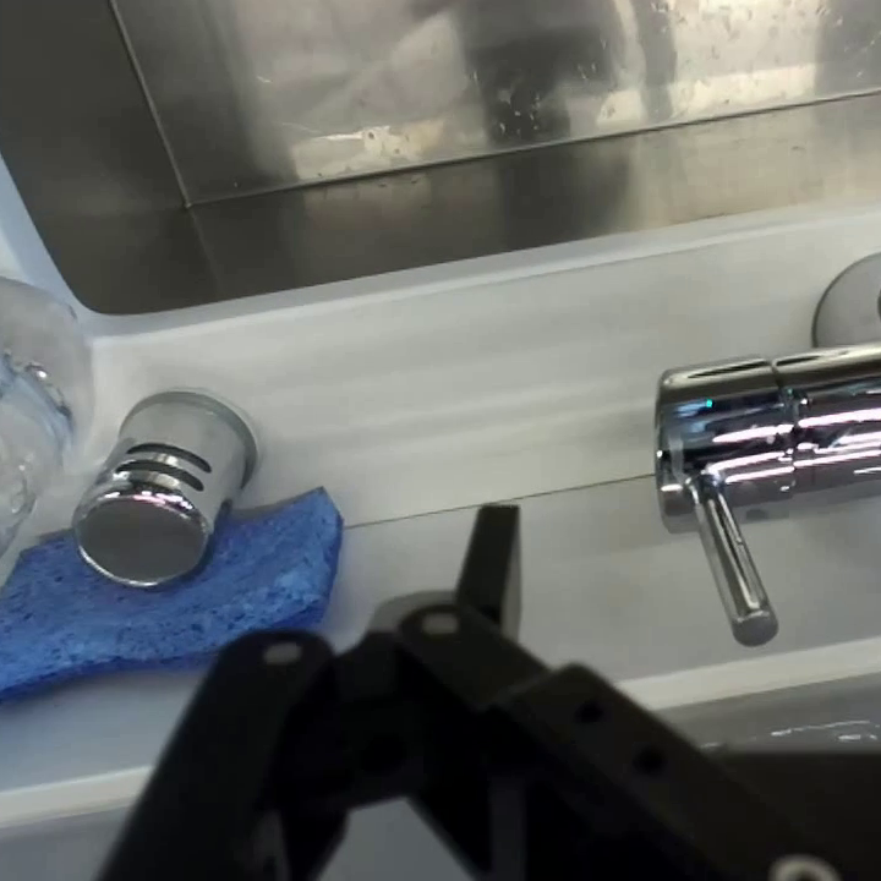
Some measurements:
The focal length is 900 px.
<question>If you stood in front of the camera looking at it, would the blue sponge be on your right?</question>
<answer>yes</answer>
<question>Were the chrome cap at pixel 167,490 exchanged with an item placed at the very middle of the picture, in which direction, left or right, would the chrome cap at pixel 167,490 be carried?</question>
<answer>right</answer>
